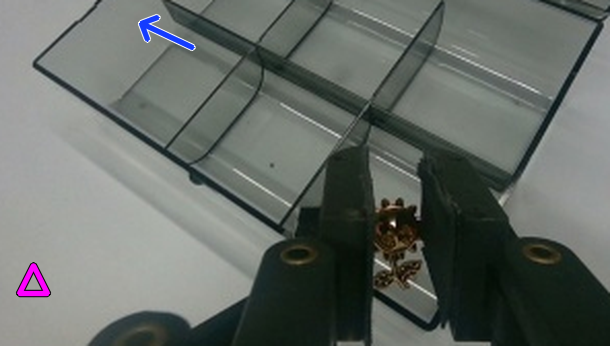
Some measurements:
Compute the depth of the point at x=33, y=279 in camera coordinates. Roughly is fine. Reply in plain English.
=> The point at x=33, y=279 lies at roughly 20 cm from the camera.
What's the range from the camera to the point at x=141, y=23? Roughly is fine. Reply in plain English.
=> The point at x=141, y=23 has a depth from the camera of 22 cm.
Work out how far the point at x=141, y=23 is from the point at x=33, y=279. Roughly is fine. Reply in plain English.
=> The 3D distance between the point at x=141, y=23 and the point at x=33, y=279 comes to 12 cm.
